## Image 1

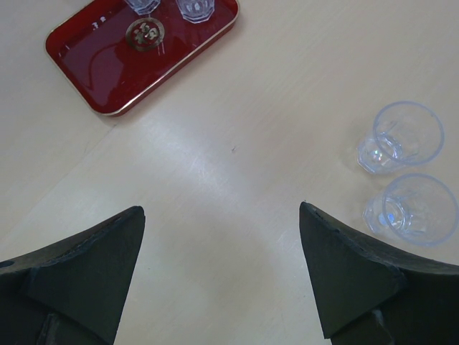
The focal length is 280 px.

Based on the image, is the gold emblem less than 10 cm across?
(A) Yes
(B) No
(A)

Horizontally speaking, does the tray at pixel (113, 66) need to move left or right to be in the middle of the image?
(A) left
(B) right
(B)

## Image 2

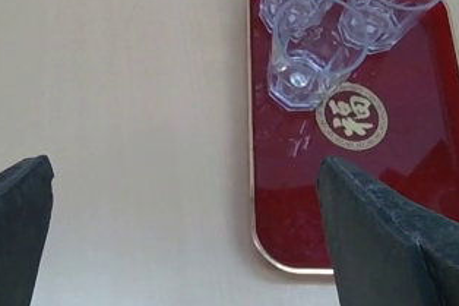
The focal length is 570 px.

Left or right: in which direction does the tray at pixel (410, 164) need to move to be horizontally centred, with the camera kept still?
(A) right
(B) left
(B)

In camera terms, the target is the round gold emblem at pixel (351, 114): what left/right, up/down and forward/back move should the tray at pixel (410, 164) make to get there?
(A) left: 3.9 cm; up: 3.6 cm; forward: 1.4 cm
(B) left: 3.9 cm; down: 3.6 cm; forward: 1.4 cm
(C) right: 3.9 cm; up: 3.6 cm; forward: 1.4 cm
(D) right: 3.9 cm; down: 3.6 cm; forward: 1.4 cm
(A)

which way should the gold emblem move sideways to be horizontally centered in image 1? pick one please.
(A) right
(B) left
(A)

